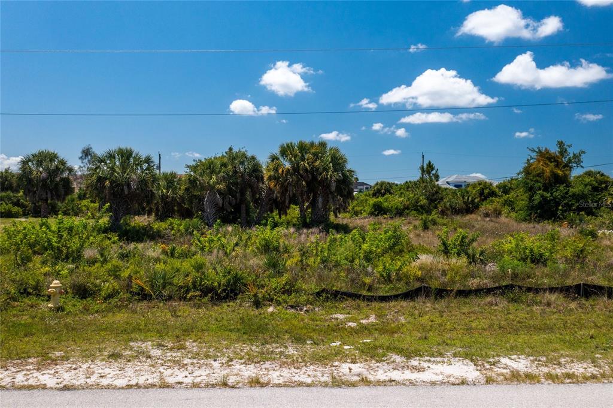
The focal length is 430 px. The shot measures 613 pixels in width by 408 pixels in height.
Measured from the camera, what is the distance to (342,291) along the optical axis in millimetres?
10016

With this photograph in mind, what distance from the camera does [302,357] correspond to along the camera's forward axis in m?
6.21

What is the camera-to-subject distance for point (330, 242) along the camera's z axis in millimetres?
14391

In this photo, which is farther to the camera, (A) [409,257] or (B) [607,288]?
(A) [409,257]

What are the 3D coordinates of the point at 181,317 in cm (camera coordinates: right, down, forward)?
(-254, 231, 866)

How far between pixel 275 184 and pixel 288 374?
19960mm

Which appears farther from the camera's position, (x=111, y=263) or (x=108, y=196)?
(x=108, y=196)

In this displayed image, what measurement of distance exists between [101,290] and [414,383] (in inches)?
301

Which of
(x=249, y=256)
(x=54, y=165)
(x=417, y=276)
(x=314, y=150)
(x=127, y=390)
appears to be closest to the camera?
(x=127, y=390)

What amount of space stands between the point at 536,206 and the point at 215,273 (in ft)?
95.7

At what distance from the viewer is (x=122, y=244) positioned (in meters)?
16.2

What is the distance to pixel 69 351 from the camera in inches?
253

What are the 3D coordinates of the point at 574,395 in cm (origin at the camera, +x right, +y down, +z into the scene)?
(303, 216, 481)

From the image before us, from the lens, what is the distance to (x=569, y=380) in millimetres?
5238

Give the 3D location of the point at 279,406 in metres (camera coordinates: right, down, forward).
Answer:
(-0.29, 2.18, 4.59)

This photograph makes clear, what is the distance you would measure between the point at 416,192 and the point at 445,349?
1372 inches

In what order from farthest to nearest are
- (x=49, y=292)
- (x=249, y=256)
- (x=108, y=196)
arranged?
(x=108, y=196) → (x=249, y=256) → (x=49, y=292)

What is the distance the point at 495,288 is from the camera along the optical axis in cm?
1005

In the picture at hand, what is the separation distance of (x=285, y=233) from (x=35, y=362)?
15.8 meters

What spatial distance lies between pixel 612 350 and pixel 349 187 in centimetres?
1952

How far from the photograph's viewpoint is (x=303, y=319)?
8.65 m

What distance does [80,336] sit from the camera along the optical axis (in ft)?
23.9
